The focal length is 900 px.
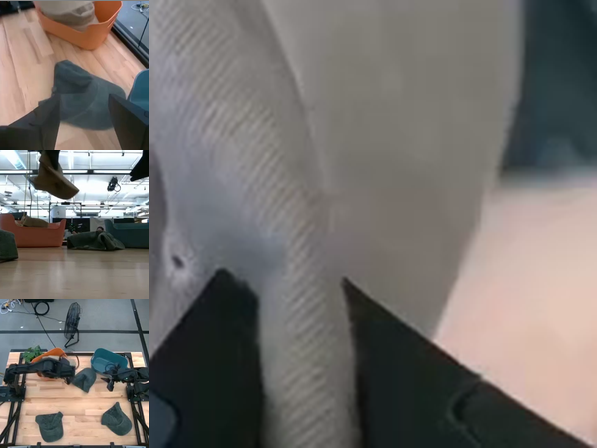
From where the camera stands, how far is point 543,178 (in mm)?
374

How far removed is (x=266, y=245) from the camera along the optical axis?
0.093 m

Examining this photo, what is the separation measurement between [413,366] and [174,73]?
0.139 ft

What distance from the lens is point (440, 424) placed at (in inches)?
2.78

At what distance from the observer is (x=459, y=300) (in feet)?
1.235

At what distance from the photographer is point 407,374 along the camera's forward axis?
0.079 m

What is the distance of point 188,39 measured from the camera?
0.099 metres

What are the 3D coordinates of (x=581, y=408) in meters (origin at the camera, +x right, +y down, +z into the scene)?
(0.078, 0.071, 0.374)

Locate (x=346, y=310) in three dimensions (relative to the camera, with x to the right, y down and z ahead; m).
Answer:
(-0.003, 0.009, 0.095)

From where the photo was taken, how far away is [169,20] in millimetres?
99

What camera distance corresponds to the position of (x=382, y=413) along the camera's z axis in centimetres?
7.3

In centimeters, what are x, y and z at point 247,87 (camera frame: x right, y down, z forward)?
(-1.4, -1.5, 9.8)

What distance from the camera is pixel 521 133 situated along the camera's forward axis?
1.201ft
